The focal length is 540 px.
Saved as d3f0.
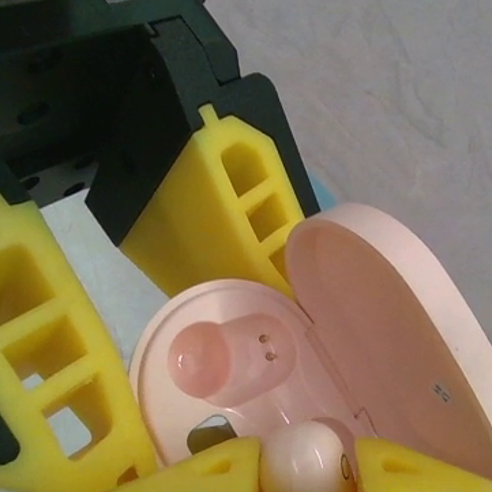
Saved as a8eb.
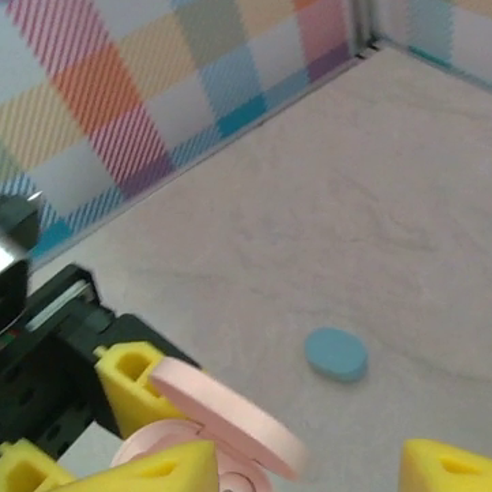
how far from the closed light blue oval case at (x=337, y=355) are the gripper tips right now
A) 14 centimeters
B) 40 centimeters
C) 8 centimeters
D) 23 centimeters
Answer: B
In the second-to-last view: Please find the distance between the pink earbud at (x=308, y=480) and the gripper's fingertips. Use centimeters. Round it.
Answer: 1 centimeter
